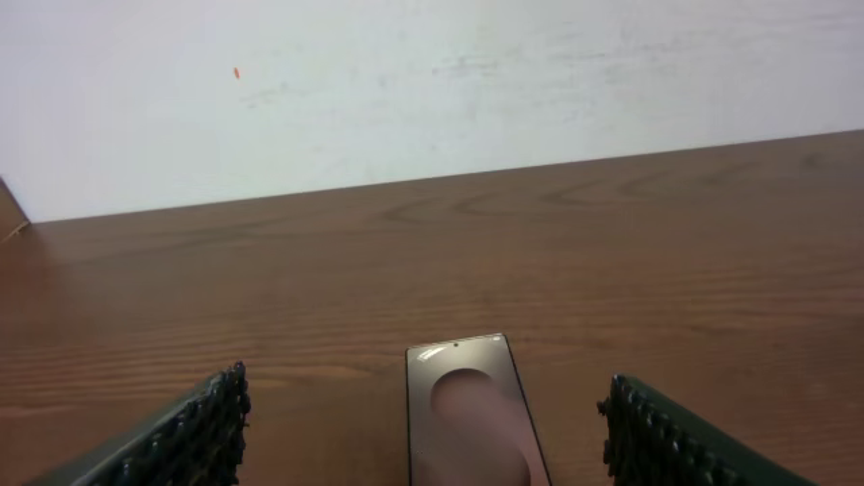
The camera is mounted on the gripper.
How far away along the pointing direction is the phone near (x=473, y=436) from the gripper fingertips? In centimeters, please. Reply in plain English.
Along where the gripper points, the separation between its tips and the phone near (x=473, y=436) is 11.5 centimetres.
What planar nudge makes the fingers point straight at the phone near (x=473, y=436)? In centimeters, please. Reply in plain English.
Pointing the fingers straight at the phone near (x=473, y=436) calls for a shift of 2.3 centimetres right and 14.8 centimetres down.
